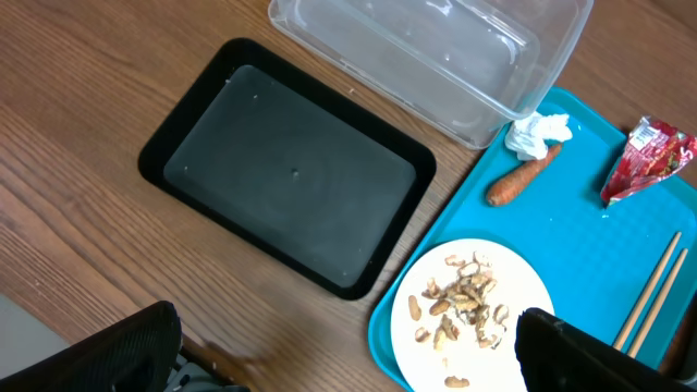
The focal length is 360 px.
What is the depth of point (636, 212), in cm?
44.7
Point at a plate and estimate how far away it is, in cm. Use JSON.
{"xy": [490, 366], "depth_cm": 38.3}
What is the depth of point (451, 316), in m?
0.38
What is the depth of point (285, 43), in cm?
42.6
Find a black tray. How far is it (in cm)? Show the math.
Position in the image: (267, 151)
Endpoints: (182, 100), (401, 232)
Apparent size = √((401 − 182)² + (232 − 100)²) = 256 px
True size ≈ 27.6 cm
Distance from the camera = focal length × true size ÷ apparent size = 360 × 27.6 ÷ 256 = 38.8 cm
